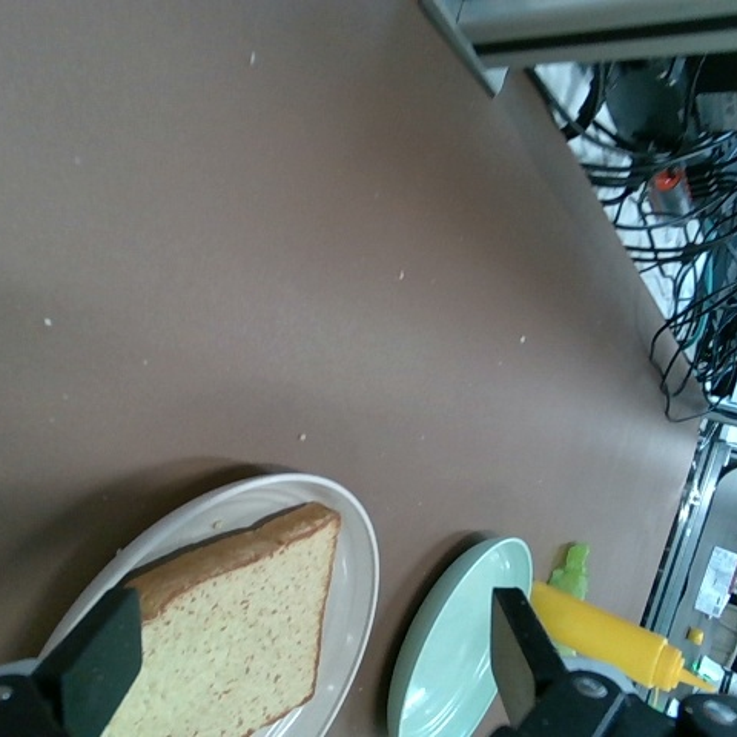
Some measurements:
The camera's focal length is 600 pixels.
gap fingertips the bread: 110 millimetres
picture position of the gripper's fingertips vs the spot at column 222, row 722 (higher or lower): higher
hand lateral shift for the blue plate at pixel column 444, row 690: right: 86 millimetres
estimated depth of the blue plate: 510 millimetres
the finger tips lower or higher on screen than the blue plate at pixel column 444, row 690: higher
